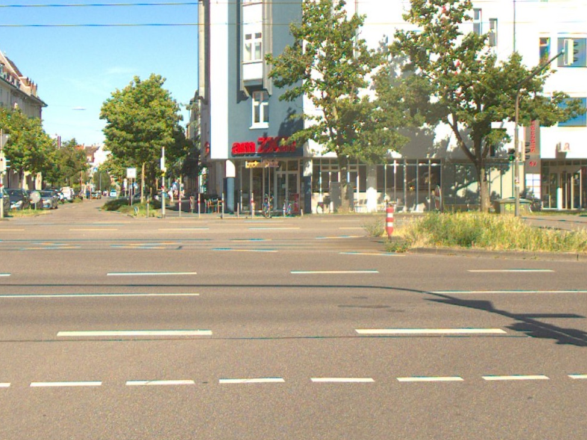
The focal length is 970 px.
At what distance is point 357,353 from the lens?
28.4 ft

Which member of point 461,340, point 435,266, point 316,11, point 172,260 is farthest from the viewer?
point 316,11

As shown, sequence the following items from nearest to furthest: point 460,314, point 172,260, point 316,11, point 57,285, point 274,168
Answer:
point 460,314 → point 57,285 → point 172,260 → point 316,11 → point 274,168

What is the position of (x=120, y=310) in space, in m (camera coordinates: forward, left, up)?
(11.29, 2.02, -1.01)

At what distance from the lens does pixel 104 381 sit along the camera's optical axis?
7471 millimetres

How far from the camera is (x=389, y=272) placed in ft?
52.6

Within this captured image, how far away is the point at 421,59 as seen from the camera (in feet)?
170

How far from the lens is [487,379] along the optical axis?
24.9 feet

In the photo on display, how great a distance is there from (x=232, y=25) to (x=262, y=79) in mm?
4218

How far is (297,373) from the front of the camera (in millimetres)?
7775

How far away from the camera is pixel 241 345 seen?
29.6 feet

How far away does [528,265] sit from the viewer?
1728 centimetres

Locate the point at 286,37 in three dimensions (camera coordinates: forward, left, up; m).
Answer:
(53.30, 0.37, 9.58)

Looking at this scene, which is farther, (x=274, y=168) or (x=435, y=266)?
(x=274, y=168)

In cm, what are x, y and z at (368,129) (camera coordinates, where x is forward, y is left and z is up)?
(4618, -357, 410)

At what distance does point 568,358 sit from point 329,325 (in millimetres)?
2610

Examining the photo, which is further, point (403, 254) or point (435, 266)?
point (403, 254)

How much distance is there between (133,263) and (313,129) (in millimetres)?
29174

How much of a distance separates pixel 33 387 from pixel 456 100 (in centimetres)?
4304

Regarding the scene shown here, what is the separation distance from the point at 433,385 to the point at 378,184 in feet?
160

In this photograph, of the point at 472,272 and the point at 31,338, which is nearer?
the point at 31,338

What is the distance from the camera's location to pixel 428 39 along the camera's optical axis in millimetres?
50710

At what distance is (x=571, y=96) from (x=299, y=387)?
52826 millimetres
